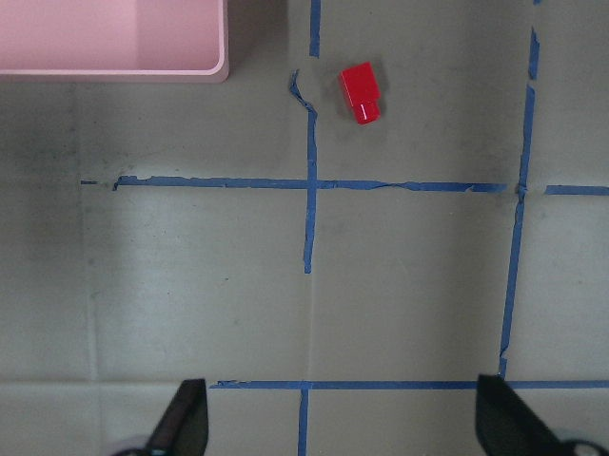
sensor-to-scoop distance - No scoop visible
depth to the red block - 45cm
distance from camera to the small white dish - No small white dish visible
